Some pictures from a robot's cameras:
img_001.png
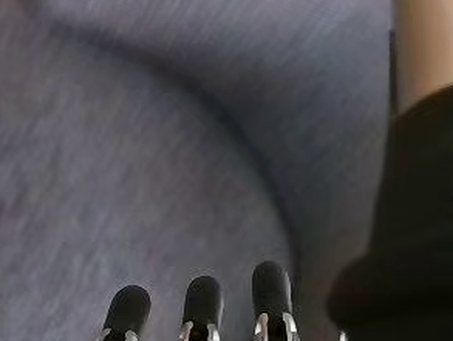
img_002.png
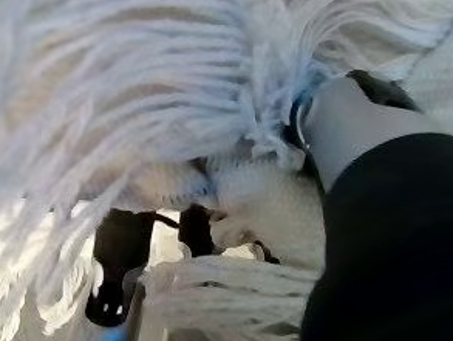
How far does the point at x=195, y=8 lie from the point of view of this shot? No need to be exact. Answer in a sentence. Seen from the camera, the point at x=195, y=8 lies at a depth of 9 cm.
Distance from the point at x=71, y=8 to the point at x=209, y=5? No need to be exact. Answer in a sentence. The distance of the point at x=209, y=5 from the point at x=71, y=8 is about 3 cm.
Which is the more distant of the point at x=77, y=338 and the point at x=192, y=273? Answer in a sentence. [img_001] Between the point at x=192, y=273 and the point at x=77, y=338, the one that lies farther from the camera is the point at x=192, y=273.
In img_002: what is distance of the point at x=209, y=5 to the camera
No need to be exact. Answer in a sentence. The camera's distance to the point at x=209, y=5 comes out to 9 cm.
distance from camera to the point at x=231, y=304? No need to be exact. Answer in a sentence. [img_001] The estimated depth of the point at x=231, y=304 from the camera is 54 cm.
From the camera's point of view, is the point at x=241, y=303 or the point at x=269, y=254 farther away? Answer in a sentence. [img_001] Between the point at x=269, y=254 and the point at x=241, y=303, the one lying at greater depth is the point at x=269, y=254.
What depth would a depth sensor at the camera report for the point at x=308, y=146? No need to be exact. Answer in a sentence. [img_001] The point at x=308, y=146 is at a depth of 78 cm.
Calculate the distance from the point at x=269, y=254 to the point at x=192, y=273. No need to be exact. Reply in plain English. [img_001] Straight-line distance, the point at x=269, y=254 to the point at x=192, y=273: 18 cm.
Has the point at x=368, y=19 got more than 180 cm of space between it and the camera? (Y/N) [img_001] N
